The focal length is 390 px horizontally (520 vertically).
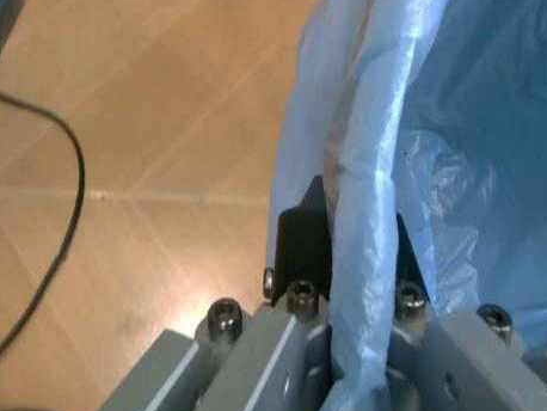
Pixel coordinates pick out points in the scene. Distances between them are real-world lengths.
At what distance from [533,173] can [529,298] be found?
55 millimetres

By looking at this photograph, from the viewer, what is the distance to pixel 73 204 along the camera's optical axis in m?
0.564

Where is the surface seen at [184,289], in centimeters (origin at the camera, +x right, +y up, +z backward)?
(-11.9, -8.5, -53.9)

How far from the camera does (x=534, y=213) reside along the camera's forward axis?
21.3cm

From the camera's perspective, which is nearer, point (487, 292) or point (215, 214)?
point (487, 292)

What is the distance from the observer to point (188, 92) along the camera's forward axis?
2.040ft

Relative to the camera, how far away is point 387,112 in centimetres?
8.8

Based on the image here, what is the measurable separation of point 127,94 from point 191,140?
0.116 metres

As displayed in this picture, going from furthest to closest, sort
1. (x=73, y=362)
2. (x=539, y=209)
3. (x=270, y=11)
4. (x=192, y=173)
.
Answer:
(x=270, y=11), (x=192, y=173), (x=73, y=362), (x=539, y=209)

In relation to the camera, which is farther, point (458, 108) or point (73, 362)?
point (73, 362)

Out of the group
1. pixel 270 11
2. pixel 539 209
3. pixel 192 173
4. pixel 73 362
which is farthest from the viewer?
pixel 270 11

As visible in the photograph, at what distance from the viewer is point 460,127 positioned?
0.226 m

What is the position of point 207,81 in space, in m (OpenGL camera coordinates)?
(-0.104, 0.150, -0.629)

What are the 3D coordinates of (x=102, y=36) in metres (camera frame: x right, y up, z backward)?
(-0.274, 0.205, -0.642)

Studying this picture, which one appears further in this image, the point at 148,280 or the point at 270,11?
the point at 270,11

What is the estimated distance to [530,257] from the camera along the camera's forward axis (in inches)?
8.50

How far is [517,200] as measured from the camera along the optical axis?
0.217 metres

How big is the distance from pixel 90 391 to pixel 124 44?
393 millimetres

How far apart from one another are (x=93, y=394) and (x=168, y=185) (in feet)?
0.737

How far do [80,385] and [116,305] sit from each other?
0.266ft

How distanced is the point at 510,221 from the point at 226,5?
0.569 m

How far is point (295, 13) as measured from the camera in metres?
0.675

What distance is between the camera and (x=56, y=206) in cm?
56.2
